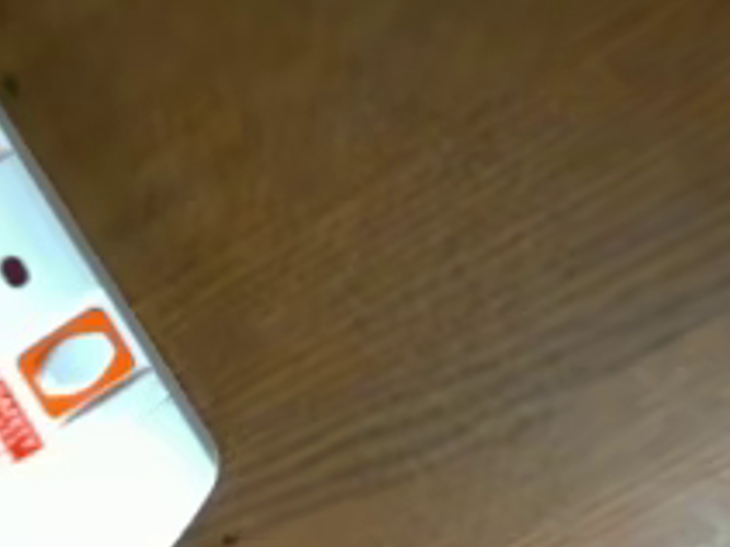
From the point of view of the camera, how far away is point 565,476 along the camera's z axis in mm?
270

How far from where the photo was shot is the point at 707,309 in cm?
26.9

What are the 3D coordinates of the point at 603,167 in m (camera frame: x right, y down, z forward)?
(0.050, -0.023, 0.263)

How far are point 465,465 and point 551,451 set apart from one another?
0.019 metres

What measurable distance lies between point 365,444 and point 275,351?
3.0cm

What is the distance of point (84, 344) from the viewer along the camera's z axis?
0.759 ft

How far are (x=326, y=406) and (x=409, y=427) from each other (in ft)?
0.064

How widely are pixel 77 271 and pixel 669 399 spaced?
13.5 centimetres

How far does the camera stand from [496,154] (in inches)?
10.23

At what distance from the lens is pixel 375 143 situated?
0.841 feet

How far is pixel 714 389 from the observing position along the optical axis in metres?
0.271

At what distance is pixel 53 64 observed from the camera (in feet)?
0.808

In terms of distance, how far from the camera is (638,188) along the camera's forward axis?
0.264 meters

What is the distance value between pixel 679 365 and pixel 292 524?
0.093 m

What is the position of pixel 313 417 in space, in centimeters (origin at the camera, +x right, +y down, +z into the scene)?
(-1.3, 3.3, 26.2)

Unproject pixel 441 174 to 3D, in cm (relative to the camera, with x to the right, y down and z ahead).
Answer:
(1.6, -2.2, 25.9)

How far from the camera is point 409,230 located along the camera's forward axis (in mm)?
260

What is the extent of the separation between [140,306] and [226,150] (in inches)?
1.60
